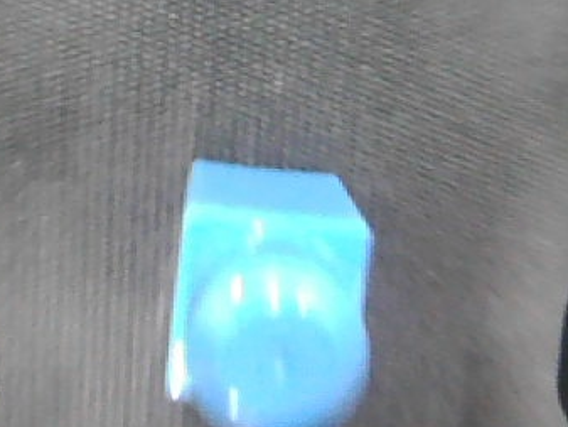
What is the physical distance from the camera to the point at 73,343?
7.10 inches

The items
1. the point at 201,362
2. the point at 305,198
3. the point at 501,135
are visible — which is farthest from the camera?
the point at 501,135

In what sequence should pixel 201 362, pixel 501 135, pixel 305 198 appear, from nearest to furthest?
pixel 201 362
pixel 305 198
pixel 501 135

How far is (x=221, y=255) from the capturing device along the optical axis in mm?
142

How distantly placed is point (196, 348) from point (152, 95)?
0.061m

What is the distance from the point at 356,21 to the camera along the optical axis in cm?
16.9

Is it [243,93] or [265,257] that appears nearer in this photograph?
[265,257]

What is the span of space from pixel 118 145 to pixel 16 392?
5.7cm

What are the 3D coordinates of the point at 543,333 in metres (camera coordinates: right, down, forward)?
(0.057, 0.026, 0.189)

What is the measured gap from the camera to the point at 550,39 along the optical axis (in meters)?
0.173

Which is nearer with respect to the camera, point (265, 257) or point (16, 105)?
point (265, 257)

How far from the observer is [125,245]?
176 millimetres

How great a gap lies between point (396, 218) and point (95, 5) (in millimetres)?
77

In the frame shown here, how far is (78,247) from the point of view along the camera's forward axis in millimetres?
175

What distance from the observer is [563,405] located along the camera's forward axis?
0.369 ft

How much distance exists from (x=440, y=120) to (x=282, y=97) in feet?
0.112

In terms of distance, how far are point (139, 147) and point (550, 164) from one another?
87 millimetres

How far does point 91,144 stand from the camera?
0.170 m

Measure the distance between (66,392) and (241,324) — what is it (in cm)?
7.3

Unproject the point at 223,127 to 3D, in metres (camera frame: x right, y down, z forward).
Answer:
(-0.013, -0.018, 0.172)

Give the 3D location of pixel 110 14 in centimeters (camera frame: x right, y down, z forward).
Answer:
(-3.5, -4.0, 16.4)

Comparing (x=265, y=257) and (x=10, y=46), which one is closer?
(x=265, y=257)

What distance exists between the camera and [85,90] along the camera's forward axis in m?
0.168
